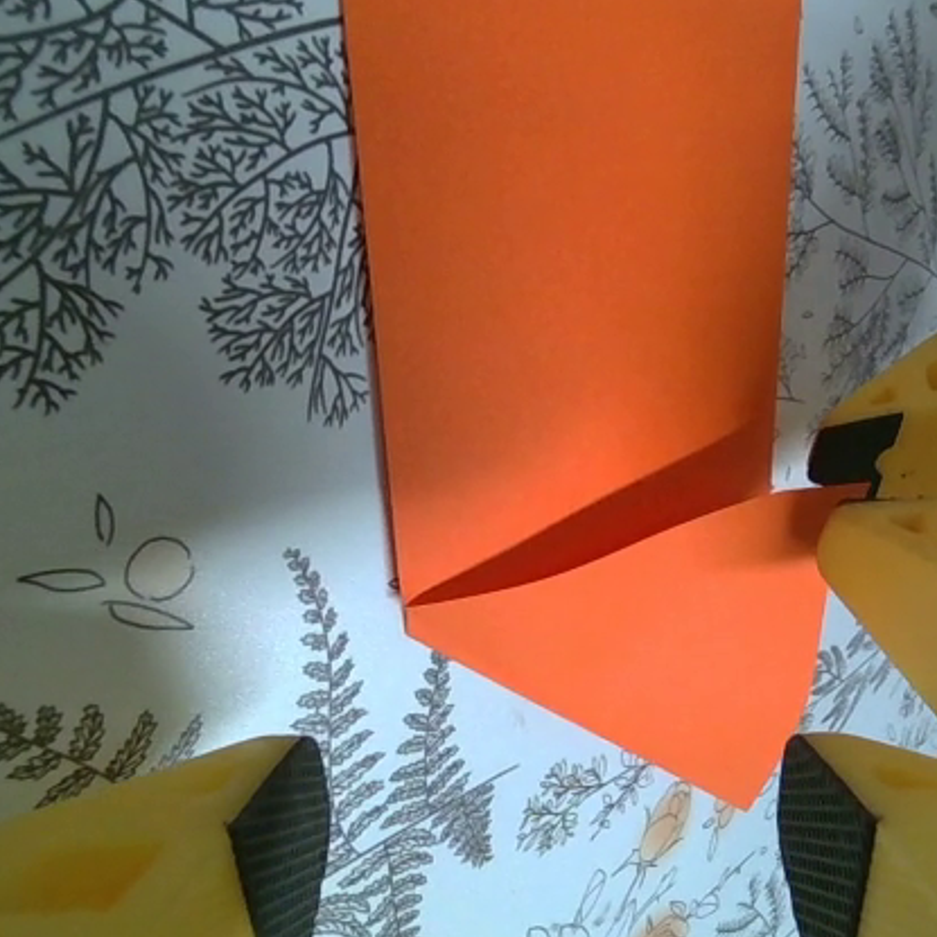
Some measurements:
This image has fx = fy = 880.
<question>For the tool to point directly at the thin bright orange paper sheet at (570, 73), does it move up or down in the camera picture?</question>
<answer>up</answer>
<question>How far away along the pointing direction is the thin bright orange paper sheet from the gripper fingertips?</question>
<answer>6.4 cm</answer>
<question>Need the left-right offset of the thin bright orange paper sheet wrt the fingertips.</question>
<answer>0.3 cm to the right</answer>
